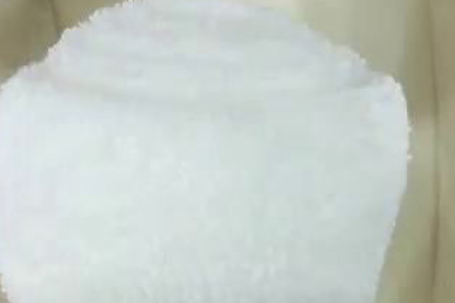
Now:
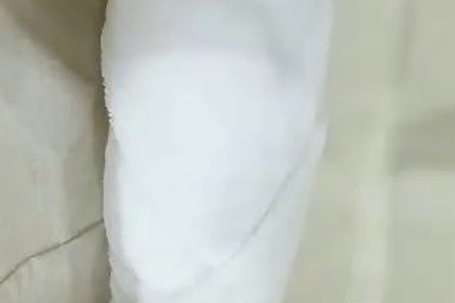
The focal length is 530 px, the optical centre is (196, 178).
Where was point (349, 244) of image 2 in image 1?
hidden
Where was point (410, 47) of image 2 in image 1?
[310, 21]
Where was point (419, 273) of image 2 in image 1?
hidden
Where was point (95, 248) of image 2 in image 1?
hidden
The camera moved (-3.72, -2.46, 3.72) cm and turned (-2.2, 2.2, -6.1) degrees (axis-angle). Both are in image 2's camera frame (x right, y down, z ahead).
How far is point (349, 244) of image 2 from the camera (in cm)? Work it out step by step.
In image 1: hidden, so can't triangulate
Depth ≈ 25.7 cm
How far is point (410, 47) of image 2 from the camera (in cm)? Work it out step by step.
In image 1: (310, 21)
Lens distortion: too large to triangulate
Depth ≈ 21.1 cm
